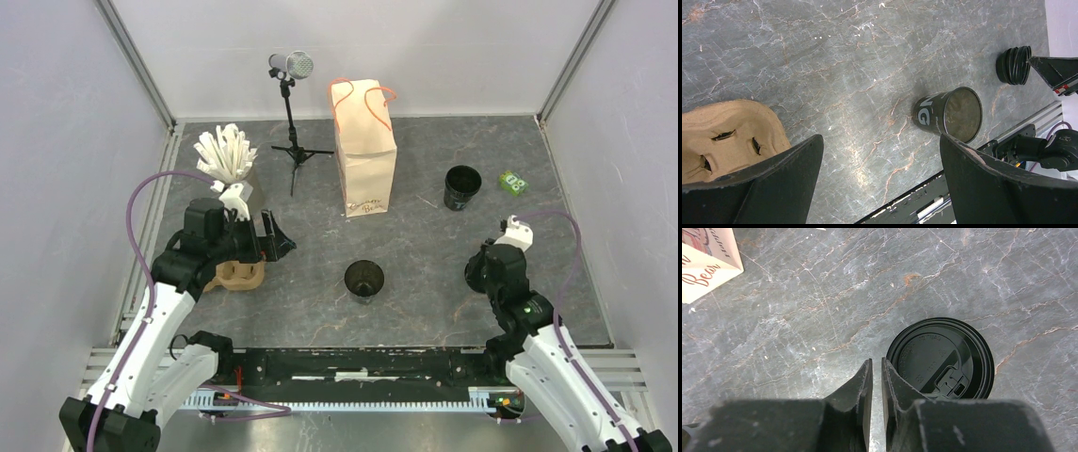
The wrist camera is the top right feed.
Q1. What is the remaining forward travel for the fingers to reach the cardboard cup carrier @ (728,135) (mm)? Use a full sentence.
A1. Along the gripper's pointing direction, the cardboard cup carrier @ (728,135) lies ahead of the fingertips by 35 mm.

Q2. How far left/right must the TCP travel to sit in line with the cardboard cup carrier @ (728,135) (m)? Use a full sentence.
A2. Lining my fingers up with the cardboard cup carrier @ (728,135) takes a sideways move of 0.160 m left.

